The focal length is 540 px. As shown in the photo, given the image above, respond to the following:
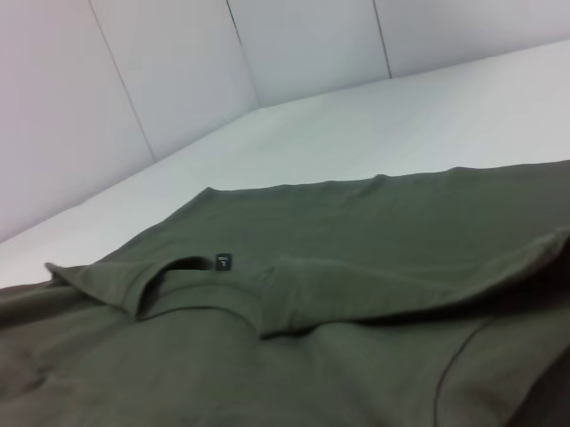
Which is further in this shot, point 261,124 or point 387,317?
point 261,124

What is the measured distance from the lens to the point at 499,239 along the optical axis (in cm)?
40.1

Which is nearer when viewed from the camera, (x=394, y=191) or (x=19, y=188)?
(x=394, y=191)

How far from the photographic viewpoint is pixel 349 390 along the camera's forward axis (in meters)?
0.299

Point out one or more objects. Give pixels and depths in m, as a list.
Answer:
- pale panelled wall [178, 63]: 1.235 m

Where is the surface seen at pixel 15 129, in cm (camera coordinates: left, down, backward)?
(47.9, -15.1, -95.1)

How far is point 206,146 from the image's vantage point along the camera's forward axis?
1.153 meters

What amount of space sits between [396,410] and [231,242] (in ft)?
1.036

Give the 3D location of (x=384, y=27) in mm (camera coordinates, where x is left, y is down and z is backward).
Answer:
(-199, -401, -1153)

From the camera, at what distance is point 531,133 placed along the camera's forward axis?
587 mm

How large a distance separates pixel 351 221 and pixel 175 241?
0.218 meters

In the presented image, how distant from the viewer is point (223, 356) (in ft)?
1.197

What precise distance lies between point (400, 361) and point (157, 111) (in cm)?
99.9

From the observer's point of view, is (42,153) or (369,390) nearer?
(369,390)

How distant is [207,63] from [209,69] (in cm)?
1.5

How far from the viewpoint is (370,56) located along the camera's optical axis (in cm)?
120.1

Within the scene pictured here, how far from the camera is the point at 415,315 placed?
34.3 cm

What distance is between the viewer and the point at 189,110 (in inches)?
49.52
